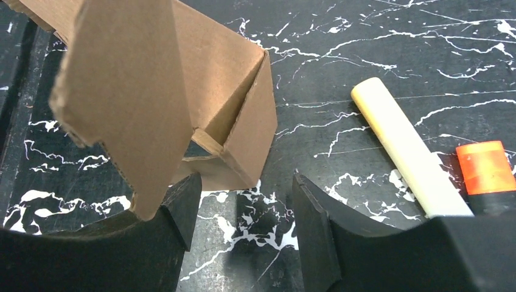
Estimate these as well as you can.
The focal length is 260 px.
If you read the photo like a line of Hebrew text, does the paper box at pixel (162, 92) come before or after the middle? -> After
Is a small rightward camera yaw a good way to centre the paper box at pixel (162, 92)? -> No
